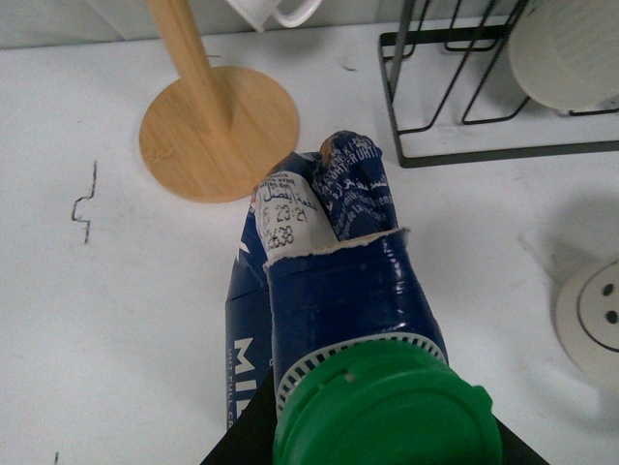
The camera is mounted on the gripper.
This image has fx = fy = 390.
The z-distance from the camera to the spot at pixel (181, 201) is 30cm.
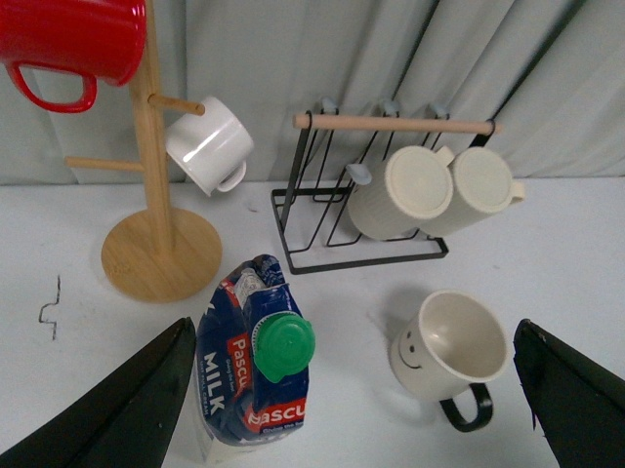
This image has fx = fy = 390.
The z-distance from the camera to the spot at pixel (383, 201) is 38cm.
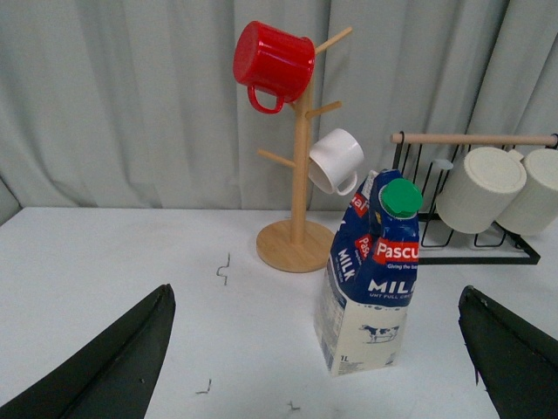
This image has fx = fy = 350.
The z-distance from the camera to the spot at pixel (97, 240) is 57cm.
